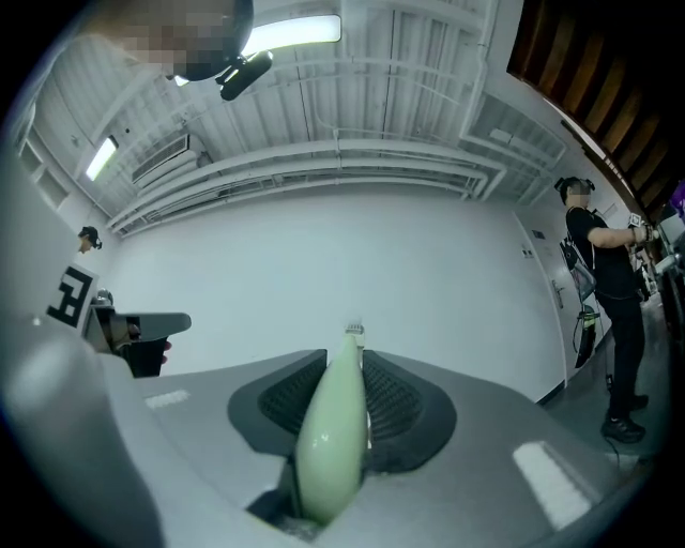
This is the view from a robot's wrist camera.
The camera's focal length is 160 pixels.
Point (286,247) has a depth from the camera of 1.25 m.
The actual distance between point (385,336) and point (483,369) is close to 0.74 m.
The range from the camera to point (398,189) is 1.53 m.
